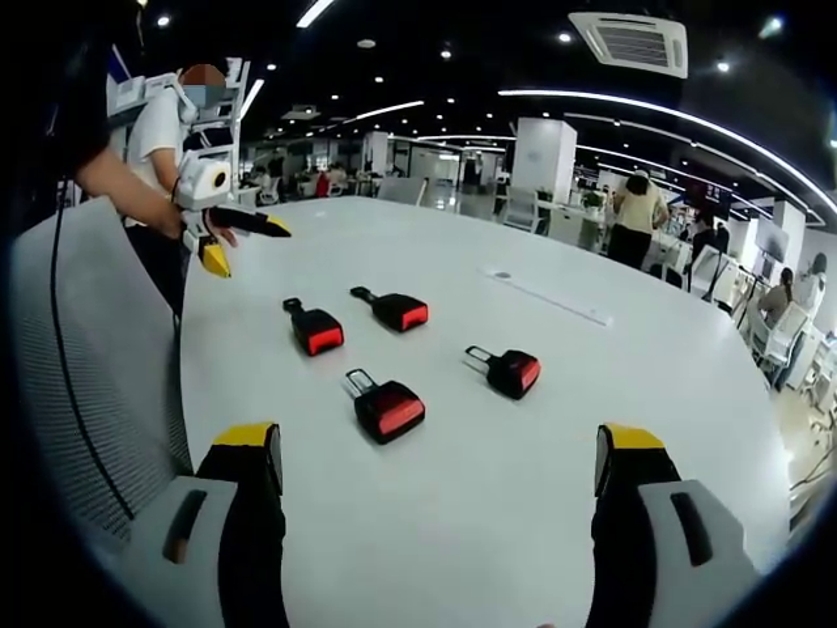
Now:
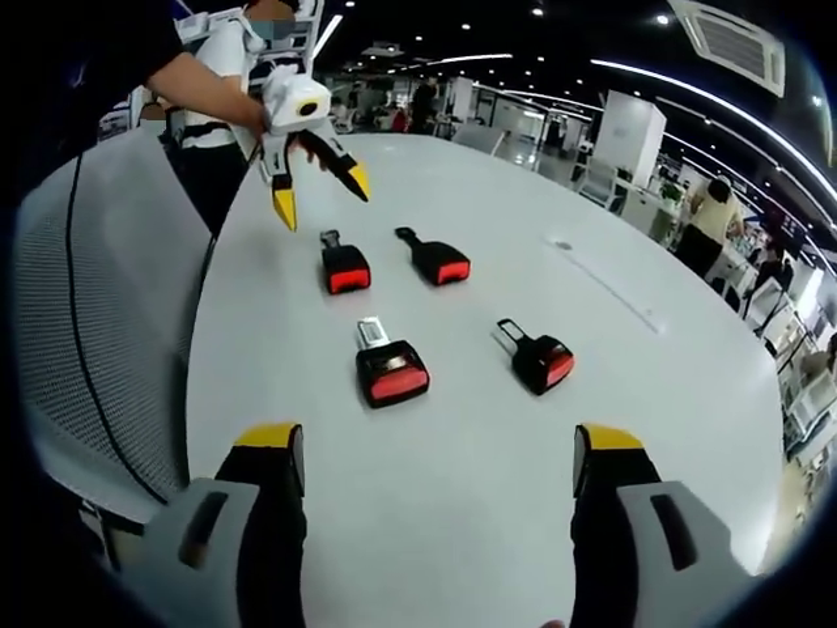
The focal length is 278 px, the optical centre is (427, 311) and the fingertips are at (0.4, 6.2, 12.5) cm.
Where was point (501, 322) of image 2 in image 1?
[468, 350]
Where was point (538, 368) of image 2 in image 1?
[511, 378]
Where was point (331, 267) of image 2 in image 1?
[306, 331]
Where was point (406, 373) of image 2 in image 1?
[404, 406]
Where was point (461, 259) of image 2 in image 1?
[418, 305]
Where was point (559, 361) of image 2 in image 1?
[527, 367]
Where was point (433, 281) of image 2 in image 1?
[398, 329]
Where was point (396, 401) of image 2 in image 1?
[401, 433]
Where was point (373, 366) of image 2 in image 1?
[374, 407]
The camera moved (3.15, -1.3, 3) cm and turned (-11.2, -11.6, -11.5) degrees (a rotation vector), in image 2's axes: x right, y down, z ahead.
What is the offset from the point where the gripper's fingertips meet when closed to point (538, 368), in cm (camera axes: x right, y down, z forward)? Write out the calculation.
Same point in image 1: (511, 378)
Lens distortion: too large to triangulate
Estimated depth ≈ 22.7 cm
Right of the camera ≈ 9.7 cm
Down from the camera ≈ 5.0 cm
From the fingertips = (right, down, depth) − fingertips = (9.7, 5.0, 22.7) − (0.4, 6.2, 12.5) = (9.3, -1.2, 10.2) cm
If I closed now, would that point be between the fingertips? no
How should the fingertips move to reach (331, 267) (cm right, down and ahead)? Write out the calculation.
Same point in image 1: (306, 331)
Lens distortion: too large to triangulate
Estimated depth ≈ 28.8 cm
Right of the camera ≈ -10.5 cm
Down from the camera ≈ -4.8 cm
From the fingertips = (right, down, depth) − fingertips = (-10.5, -4.8, 28.8) − (0.4, 6.2, 12.5) = (-10.9, -11.0, 16.3) cm
If I closed now, would that point be between the fingertips? no
